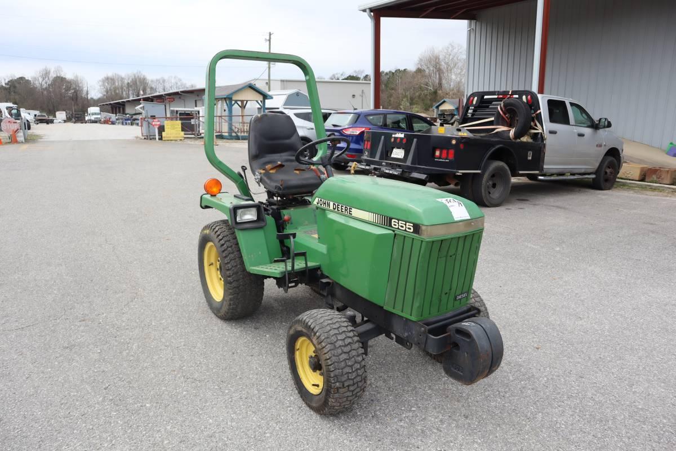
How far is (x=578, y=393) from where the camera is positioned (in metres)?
2.95

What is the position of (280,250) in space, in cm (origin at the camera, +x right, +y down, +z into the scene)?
(-42, 18, 362)

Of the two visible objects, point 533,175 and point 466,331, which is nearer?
point 466,331

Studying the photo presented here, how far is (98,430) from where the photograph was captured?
2.57 meters

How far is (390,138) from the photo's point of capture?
8336 millimetres

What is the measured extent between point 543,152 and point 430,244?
7.51 m

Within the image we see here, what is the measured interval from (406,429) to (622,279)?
344cm

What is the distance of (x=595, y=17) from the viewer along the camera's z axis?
14703mm

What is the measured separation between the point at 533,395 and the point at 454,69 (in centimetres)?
6220

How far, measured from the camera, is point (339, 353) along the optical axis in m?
2.51

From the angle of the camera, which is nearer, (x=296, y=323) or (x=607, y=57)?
(x=296, y=323)

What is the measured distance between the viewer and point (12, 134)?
984 inches

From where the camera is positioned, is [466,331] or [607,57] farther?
[607,57]

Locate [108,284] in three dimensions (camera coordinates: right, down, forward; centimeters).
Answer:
(-218, 56, 470)

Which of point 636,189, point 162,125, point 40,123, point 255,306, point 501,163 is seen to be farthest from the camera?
point 40,123

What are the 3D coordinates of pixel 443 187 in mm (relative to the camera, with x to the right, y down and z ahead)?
(2210, -800, 10406)

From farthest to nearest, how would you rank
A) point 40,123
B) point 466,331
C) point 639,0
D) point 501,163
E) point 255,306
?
point 40,123
point 639,0
point 501,163
point 255,306
point 466,331

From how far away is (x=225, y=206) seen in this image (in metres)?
3.80

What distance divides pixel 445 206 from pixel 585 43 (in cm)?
1528

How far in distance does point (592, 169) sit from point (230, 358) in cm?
934

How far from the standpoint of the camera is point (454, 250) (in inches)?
103

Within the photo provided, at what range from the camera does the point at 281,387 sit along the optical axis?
298 cm

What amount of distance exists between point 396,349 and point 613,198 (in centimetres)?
787
